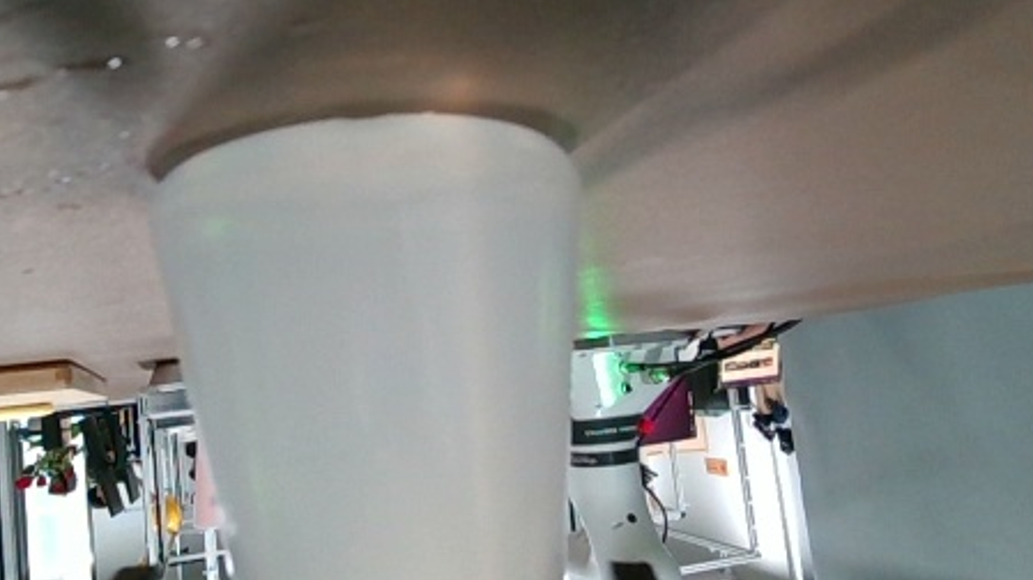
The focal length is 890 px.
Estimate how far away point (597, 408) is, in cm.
130.7
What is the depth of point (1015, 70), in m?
0.134
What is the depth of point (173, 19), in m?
0.085
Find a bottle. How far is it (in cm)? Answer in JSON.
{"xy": [373, 397], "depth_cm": 13.2}
